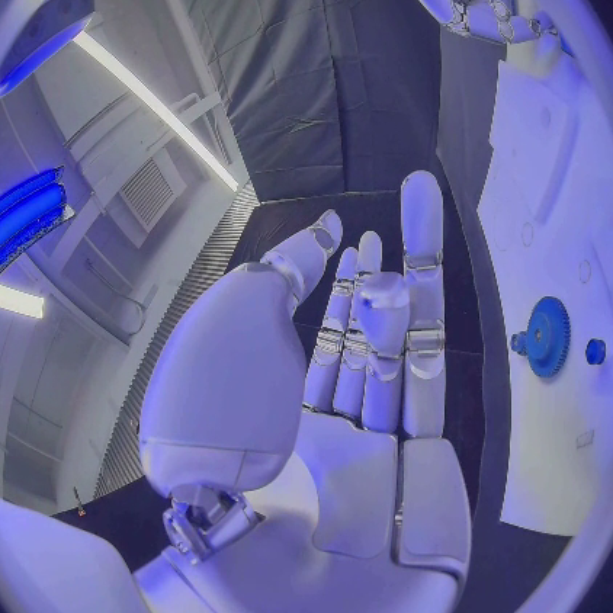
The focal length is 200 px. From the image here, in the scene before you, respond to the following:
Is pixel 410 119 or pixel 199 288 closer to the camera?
pixel 410 119

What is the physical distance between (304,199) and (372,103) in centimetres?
71.7

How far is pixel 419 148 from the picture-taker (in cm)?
90.6

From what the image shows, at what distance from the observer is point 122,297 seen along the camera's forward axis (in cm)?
133.0

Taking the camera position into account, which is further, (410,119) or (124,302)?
(124,302)

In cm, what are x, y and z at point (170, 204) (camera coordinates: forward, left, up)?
(169.7, 144.6, 87.5)

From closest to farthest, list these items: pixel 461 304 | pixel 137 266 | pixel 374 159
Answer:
pixel 461 304
pixel 374 159
pixel 137 266

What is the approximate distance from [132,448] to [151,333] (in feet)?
2.45

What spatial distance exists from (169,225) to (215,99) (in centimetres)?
148.3

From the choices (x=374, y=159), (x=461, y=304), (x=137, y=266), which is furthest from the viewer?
(x=137, y=266)

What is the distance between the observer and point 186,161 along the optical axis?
1.79 m

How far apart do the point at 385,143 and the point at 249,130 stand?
2.989 feet

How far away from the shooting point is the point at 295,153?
1187 millimetres

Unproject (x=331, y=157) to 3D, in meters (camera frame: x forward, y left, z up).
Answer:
(1.133, -0.173, 0.766)

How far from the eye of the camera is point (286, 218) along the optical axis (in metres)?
1.33

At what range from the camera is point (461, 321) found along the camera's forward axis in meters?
0.68

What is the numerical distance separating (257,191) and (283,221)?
1.397 ft

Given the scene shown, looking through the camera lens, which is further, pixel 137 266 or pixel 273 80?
pixel 137 266

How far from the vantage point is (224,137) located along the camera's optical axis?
2017 millimetres

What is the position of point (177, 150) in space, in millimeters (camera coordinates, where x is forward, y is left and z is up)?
(1656, 1427, 1403)

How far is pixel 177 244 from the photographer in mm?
1682

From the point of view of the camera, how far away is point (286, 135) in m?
1.11

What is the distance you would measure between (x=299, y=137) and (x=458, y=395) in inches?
54.17
